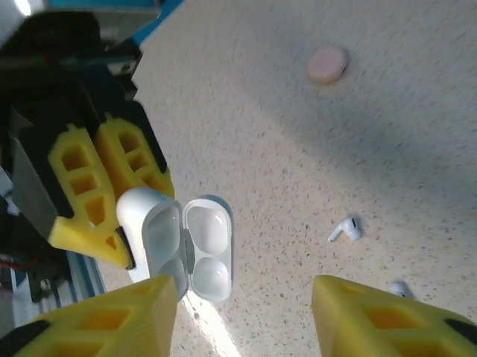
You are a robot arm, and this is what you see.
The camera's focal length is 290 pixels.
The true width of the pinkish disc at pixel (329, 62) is 0.047 metres.
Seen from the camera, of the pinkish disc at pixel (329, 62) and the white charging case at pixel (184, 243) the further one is the pinkish disc.
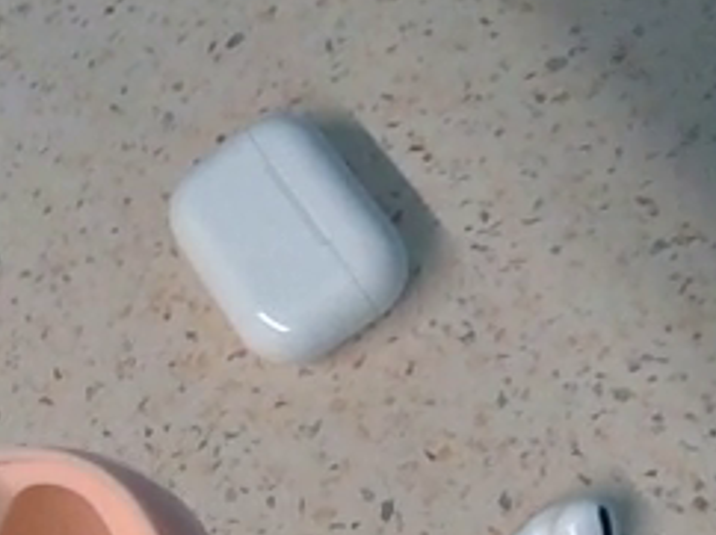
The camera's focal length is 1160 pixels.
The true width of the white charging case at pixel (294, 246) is 0.044 metres.
